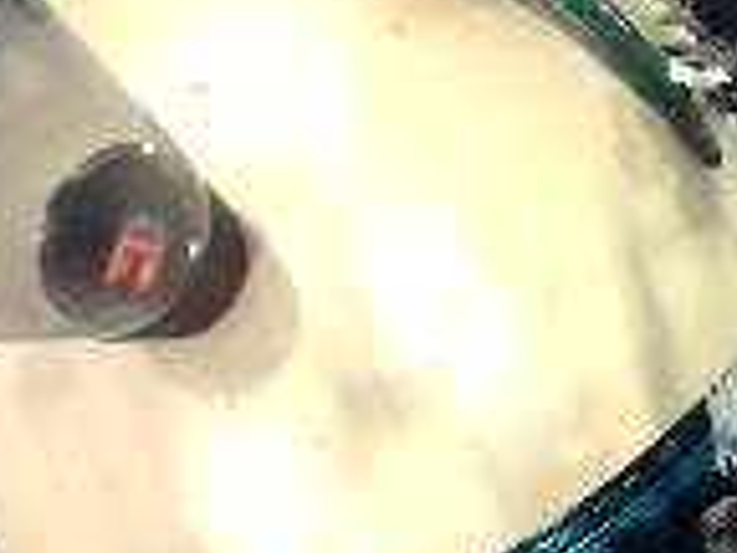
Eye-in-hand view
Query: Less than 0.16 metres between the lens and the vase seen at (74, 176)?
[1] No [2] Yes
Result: 2
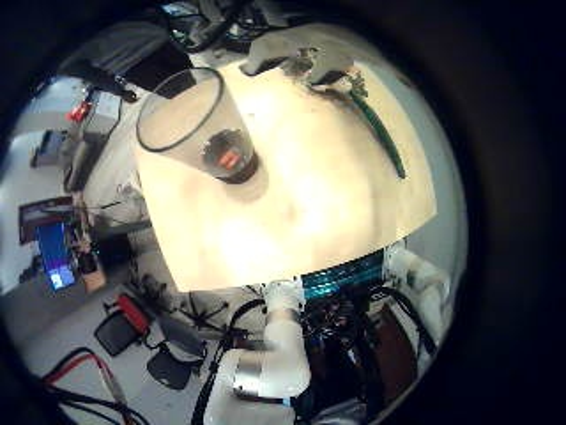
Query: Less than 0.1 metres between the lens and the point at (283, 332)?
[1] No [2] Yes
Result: 1
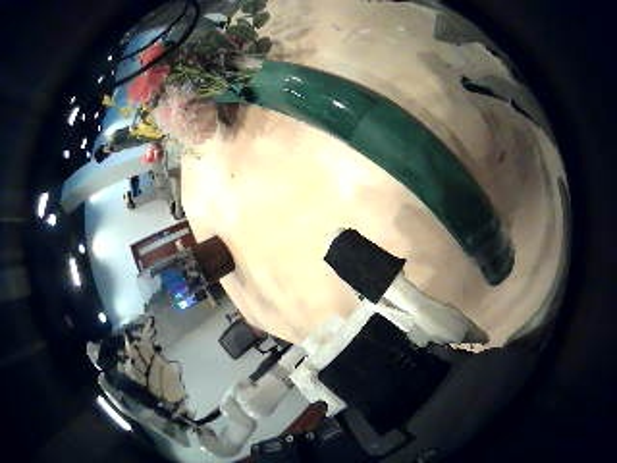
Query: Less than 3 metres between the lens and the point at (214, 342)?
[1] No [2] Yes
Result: 2
